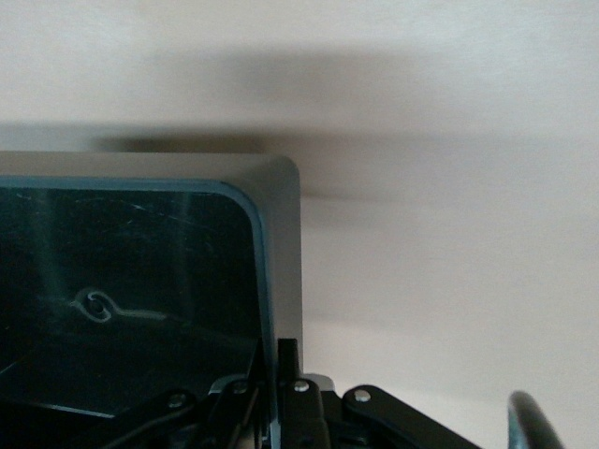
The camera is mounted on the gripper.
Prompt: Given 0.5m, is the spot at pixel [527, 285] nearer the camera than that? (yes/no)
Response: Yes

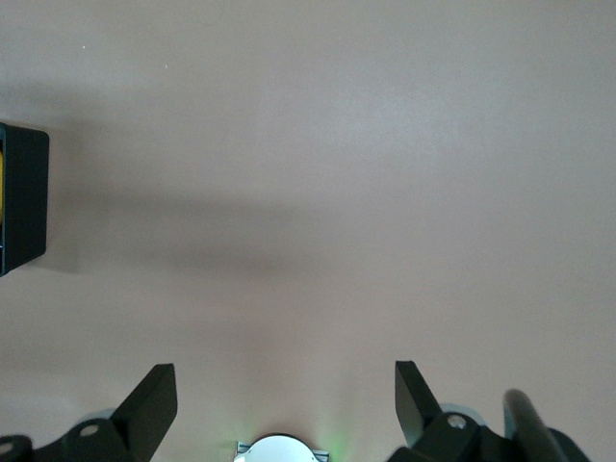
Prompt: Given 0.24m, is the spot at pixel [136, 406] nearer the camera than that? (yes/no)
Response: Yes

